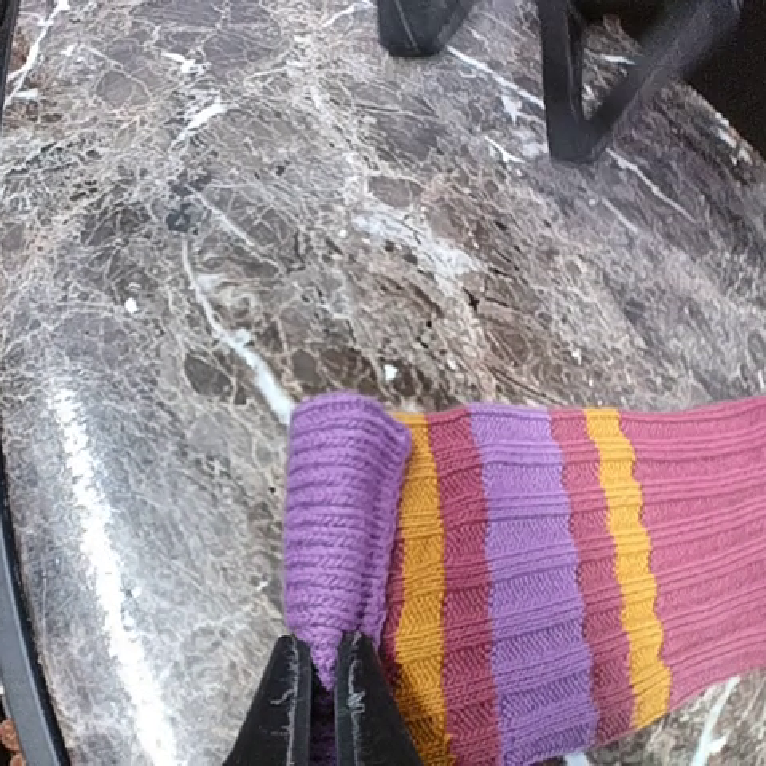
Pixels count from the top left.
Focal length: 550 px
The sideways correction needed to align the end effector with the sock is 1.9 inches right.
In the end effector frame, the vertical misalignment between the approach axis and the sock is 0.3 inches up.
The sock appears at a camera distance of 4.0 inches.
